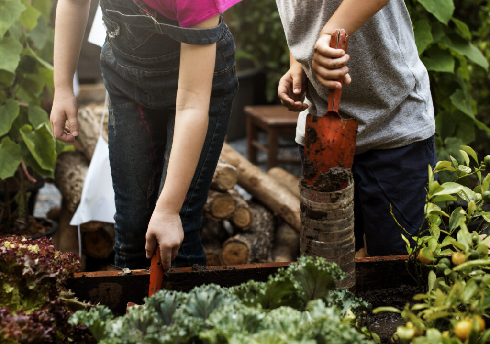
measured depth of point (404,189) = 139.1cm
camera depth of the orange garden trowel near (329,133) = 114.3cm
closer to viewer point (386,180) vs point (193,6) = point (193,6)
